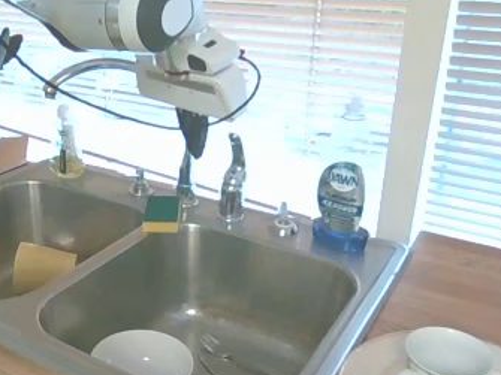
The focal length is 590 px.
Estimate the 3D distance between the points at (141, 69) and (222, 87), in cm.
17.1
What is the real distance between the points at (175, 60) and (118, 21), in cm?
12.8
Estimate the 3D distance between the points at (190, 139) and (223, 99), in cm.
13.6
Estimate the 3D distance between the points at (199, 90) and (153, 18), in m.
0.171
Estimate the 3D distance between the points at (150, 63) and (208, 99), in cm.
11.8
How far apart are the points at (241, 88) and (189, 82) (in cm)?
8.0
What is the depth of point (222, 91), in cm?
79.7
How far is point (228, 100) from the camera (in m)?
0.804
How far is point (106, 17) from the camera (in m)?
0.708
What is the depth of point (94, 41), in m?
0.741
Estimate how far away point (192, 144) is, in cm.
93.2
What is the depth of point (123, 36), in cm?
71.0
